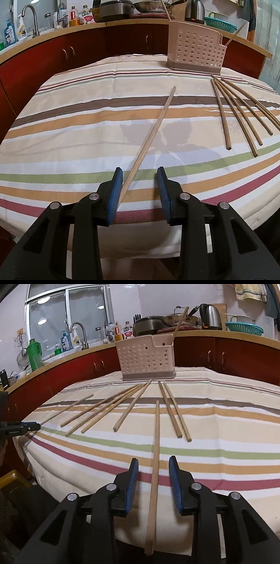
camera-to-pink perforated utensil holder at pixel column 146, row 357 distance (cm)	36.8
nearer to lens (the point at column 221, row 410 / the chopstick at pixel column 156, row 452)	chopstick at pixel column 156, row 452
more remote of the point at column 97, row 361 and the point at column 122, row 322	point at column 122, row 322
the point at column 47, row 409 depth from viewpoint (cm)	41.2
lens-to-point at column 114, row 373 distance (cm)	69.1
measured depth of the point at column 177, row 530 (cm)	7.7
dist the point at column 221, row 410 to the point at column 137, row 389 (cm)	21.2
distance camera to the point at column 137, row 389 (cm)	33.6
